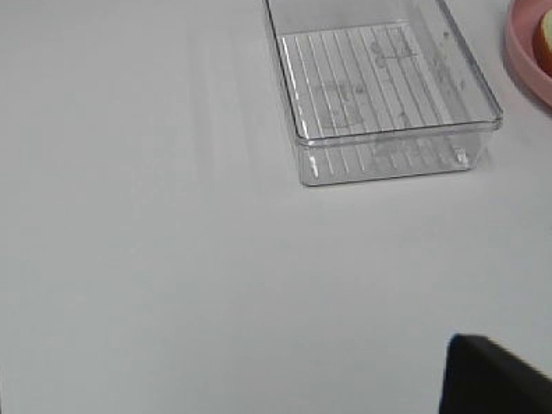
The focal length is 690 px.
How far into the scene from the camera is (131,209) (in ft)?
1.51

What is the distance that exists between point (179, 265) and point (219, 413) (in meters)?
0.10

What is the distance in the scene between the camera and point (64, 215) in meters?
0.46

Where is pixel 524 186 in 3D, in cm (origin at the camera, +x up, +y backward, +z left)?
(1.4, -48.1, -16.6)

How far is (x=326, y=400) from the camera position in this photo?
14.81 inches

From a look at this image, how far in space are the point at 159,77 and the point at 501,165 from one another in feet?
0.88

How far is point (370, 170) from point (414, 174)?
3.4cm

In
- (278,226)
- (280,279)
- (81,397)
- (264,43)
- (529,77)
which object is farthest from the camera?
(264,43)

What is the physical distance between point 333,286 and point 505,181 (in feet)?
0.49

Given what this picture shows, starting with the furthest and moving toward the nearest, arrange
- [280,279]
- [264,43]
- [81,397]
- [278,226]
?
[264,43] → [278,226] → [280,279] → [81,397]

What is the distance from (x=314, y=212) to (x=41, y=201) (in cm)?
18.8

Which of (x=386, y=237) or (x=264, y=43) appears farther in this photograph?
(x=264, y=43)

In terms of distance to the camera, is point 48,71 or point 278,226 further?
point 48,71

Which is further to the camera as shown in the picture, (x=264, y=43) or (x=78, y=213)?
(x=264, y=43)

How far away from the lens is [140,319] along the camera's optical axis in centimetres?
40.7

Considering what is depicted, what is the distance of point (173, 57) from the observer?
569mm

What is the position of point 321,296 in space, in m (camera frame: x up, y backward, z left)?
(-0.054, -0.420, -0.027)

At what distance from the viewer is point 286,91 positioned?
47.8 cm

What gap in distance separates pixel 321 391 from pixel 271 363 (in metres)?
0.03

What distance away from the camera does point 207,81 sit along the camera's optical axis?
0.55 metres

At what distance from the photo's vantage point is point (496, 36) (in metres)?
0.59

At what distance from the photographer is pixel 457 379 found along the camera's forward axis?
0.12m

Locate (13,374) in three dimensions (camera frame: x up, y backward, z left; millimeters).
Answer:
(-95, -382, 149)
